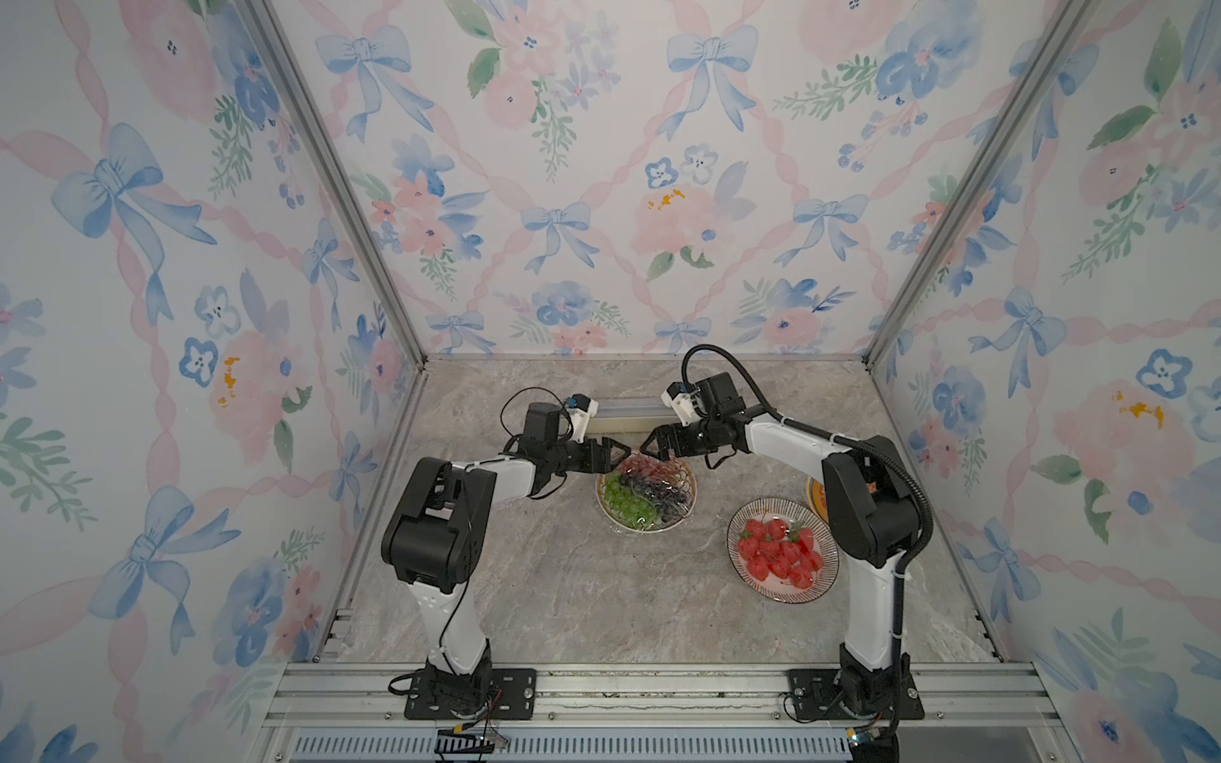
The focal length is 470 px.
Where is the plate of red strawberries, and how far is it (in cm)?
(783, 550), 87.1 cm
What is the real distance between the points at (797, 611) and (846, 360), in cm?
68.7
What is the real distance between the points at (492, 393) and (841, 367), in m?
0.886
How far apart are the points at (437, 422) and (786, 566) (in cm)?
80.7
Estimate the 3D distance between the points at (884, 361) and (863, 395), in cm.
15.0
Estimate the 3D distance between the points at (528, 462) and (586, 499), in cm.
28.4
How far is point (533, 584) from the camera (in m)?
0.873
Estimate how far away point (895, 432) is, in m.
1.145
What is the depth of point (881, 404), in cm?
119.7
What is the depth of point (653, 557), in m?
0.905
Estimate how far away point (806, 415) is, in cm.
112.5
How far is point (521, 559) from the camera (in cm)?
90.3
